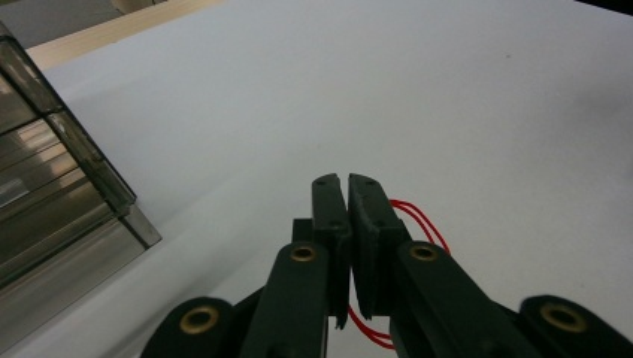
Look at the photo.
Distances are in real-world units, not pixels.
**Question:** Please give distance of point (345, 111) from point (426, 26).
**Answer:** 167 mm

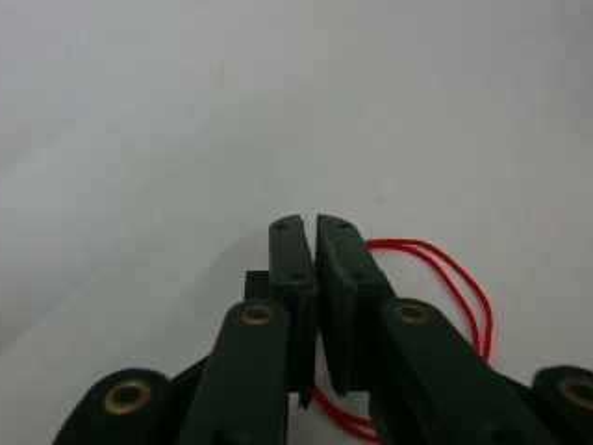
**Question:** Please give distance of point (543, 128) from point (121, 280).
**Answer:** 158 mm

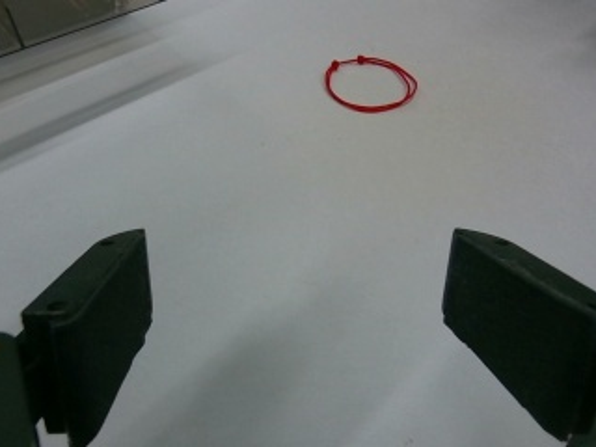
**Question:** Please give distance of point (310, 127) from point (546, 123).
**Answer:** 140 mm

